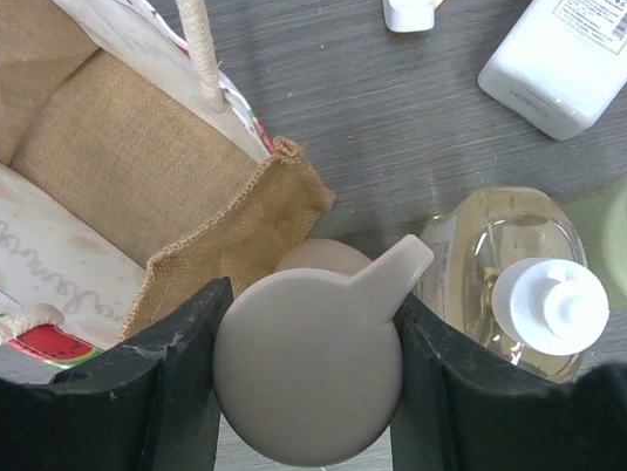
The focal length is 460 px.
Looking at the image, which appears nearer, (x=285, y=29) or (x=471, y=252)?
(x=471, y=252)

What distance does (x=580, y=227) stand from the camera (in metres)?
0.22

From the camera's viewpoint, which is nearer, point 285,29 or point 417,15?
point 417,15

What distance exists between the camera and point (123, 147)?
34.3cm

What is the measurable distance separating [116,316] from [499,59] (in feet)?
0.90

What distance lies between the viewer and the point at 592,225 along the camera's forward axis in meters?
0.21

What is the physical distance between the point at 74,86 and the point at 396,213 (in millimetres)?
262

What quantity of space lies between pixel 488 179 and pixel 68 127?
31.2cm

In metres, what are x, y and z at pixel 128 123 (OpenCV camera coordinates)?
(-0.139, -0.084, 0.344)

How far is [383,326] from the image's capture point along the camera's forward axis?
11.5 centimetres

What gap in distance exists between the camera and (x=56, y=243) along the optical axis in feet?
0.96

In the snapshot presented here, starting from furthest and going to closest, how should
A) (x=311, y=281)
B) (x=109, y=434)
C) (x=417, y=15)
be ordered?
(x=417, y=15) > (x=311, y=281) > (x=109, y=434)

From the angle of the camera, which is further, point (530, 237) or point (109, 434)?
point (530, 237)

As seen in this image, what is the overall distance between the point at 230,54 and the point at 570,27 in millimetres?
226

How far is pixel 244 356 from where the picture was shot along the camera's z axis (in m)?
0.11

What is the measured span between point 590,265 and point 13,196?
1.127 ft

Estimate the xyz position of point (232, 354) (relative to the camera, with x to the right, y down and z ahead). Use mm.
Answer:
(-20, 30, 114)

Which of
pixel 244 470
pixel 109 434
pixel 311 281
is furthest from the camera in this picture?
pixel 244 470

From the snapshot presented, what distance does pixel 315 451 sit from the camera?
11.0cm

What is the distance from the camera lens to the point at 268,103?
13.26 inches

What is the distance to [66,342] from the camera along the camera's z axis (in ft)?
0.66

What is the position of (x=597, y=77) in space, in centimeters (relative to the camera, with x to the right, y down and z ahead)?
(16.9, -9.4, 27.3)

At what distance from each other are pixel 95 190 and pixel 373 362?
0.983ft
